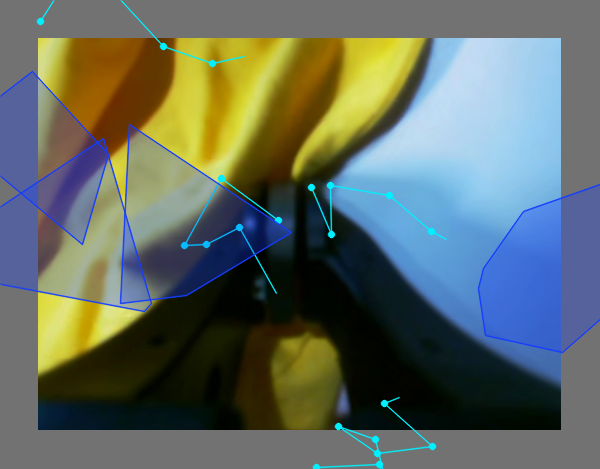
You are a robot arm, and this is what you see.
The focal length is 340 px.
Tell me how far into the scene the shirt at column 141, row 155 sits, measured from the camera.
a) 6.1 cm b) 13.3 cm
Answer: b) 13.3 cm
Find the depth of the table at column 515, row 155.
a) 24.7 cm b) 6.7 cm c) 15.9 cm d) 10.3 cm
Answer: d) 10.3 cm
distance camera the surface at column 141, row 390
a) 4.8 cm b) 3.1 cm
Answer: a) 4.8 cm
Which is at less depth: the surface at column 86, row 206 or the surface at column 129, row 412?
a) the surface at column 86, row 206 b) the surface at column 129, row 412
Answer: b) the surface at column 129, row 412
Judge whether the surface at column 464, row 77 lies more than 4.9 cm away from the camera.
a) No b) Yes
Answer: b) Yes
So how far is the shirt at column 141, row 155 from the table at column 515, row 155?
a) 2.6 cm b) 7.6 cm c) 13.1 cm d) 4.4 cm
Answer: c) 13.1 cm
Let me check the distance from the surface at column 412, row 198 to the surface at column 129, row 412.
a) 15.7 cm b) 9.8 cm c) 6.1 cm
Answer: b) 9.8 cm
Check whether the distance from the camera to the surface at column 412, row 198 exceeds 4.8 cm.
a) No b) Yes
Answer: b) Yes
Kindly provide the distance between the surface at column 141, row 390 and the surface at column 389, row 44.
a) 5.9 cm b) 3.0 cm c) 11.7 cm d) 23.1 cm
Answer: c) 11.7 cm
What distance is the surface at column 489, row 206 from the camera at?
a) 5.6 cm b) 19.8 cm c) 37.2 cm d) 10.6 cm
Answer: d) 10.6 cm
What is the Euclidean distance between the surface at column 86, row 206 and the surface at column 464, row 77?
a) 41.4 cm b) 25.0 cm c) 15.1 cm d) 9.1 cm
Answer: c) 15.1 cm
